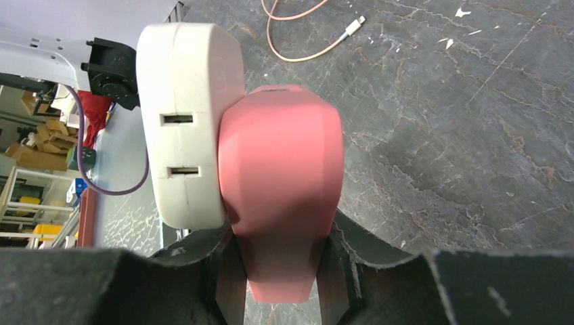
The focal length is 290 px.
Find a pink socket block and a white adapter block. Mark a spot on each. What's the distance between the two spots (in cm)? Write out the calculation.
Pink socket block: at (279, 130), depth: about 6.9 cm
White adapter block: at (188, 59), depth: about 6.6 cm
Offset in the image plane: about 2.6 cm
Depth offset = 6.9 - 6.6 = 0.3 cm
Total distance = sqrt(offset in the image plane^2 + depth offset^2) = sqrt(2.6^2 + 0.3^2) = 2.6 cm
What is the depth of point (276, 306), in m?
0.281
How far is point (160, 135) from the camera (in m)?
0.068
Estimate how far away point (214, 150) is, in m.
0.070
